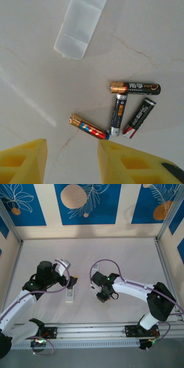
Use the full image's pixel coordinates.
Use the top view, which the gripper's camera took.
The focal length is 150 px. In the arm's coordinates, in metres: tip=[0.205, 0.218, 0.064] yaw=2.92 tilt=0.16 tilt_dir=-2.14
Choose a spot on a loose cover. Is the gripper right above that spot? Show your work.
Loose cover: pixel (79, 27)
Where the gripper would land: (69, 110)
Gap right in the image ~ 0.007 m
Gap up in the image ~ 0.072 m
Image right, in the arm's axes = (cos(yaw), sin(yaw)) = (cos(2.92), sin(2.92)) = (-0.976, 0.220)
Image up, in the arm's axes = (-sin(yaw), cos(yaw)) = (-0.220, -0.976)
Move = gap right * image right + gap up * image up = 0.007 * (-0.976, 0.220) + 0.072 * (-0.220, -0.976) = (-0.023, -0.069) m
Goal = tip + move = (0.205, 0.218) + (-0.023, -0.069) = (0.182, 0.149) m
Distance to move = sqrt((-0.023)**2 + (-0.069)**2) = 0.073 m
Lined up (within 0.02 m)? 0.073 >= 0.02, so no
